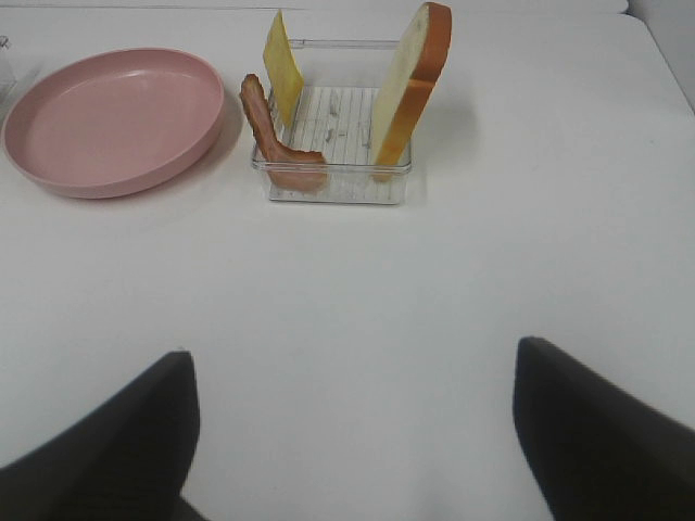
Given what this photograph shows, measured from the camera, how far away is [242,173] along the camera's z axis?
498mm

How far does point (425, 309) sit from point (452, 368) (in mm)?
49

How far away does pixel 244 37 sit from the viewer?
64.3 centimetres

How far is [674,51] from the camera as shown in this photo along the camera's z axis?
573 mm

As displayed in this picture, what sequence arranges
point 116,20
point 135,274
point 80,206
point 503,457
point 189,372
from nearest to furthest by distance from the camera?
point 189,372, point 503,457, point 135,274, point 80,206, point 116,20

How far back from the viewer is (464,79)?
0.58m

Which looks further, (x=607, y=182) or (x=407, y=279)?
(x=607, y=182)

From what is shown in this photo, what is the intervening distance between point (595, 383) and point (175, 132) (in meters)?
0.50

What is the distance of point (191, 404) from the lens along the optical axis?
0.12 metres

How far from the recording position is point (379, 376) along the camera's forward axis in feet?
1.21

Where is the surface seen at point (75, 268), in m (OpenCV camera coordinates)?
(-0.216, 0.022, 0.433)

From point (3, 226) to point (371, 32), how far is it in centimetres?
43.4

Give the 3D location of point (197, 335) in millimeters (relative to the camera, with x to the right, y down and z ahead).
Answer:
(-109, 68, 392)

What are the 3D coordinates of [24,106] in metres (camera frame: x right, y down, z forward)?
(-0.312, -0.130, 0.529)

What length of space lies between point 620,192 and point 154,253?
39.4 centimetres

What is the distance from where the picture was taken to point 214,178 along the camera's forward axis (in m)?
0.49

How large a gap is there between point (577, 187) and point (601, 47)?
22.9 centimetres

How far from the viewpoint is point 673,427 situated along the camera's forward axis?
0.267 ft

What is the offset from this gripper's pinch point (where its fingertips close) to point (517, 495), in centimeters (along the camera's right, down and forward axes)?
(9.8, 11.7, 19.9)

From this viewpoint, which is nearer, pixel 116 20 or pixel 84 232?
pixel 84 232

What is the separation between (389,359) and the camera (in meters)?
0.38

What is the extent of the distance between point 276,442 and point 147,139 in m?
0.32

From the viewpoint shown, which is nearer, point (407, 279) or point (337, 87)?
point (407, 279)

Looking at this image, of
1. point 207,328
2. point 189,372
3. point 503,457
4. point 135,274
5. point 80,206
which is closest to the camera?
point 189,372

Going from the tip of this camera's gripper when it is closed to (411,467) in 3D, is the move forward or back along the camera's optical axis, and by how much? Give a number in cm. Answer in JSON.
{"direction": "forward", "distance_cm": 21.0}

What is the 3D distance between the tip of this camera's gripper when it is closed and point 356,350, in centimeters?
26.5

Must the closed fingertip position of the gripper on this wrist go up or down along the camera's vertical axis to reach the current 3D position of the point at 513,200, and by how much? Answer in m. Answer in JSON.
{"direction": "up", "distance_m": 0.067}
